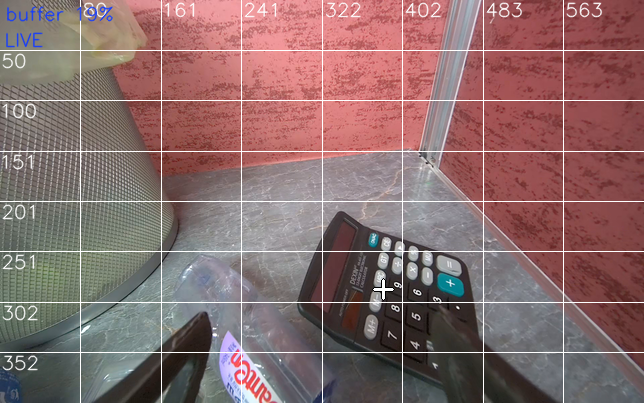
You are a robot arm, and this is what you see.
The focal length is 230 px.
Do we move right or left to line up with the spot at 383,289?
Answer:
right
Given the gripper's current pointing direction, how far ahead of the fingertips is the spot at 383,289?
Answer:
8.5 centimetres
